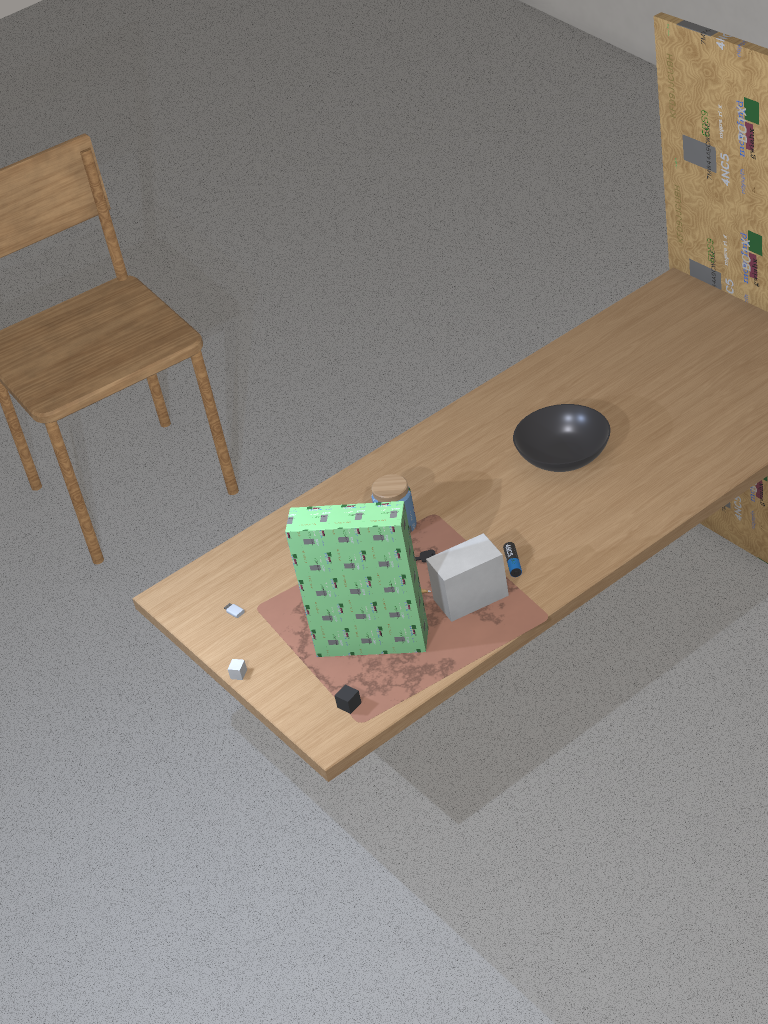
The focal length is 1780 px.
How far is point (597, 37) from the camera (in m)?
6.045
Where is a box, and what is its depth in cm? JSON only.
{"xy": [467, 577], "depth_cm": 293.5}
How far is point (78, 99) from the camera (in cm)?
630.7
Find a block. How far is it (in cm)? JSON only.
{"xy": [237, 669], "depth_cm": 293.5}
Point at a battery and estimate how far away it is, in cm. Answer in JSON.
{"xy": [512, 559], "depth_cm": 304.0}
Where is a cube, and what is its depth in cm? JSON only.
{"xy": [347, 699], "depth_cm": 283.5}
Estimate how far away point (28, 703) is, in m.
3.979
